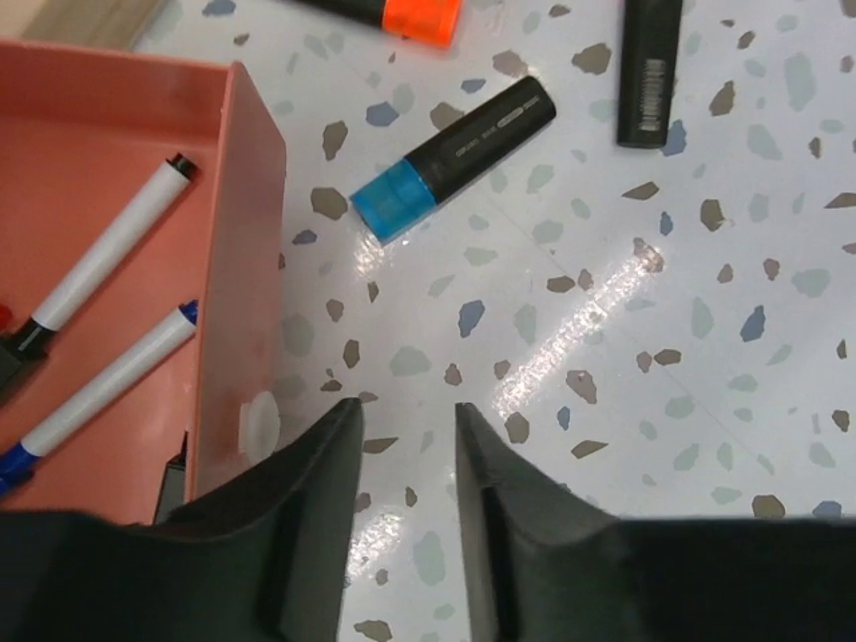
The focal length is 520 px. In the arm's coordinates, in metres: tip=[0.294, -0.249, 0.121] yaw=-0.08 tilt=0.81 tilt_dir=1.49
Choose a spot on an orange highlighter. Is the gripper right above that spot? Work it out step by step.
Orange highlighter: at (425, 20)
Where the gripper would land: (416, 367)
Error right in the picture ≈ 0.005 m
Error up in the picture ≈ 0.161 m
Picture right, in the arm's axes = (cos(yaw), sin(yaw)) = (cos(-0.08), sin(-0.08)) = (0.997, -0.080)
Picture up, in the arm's axes = (-sin(yaw), cos(yaw)) = (0.080, 0.997)
Move = error right × picture right + error up × picture up = 0.005 × (0.997, -0.080) + 0.161 × (0.080, 0.997) = (0.018, 0.160) m
New position = tip + move = (0.294, -0.249) + (0.018, 0.160) = (0.312, -0.089) m
Length of the move = √(0.018² + 0.160²) = 0.161 m
Lined up (within 0.02 m)? 0.161 ≥ 0.02, so no
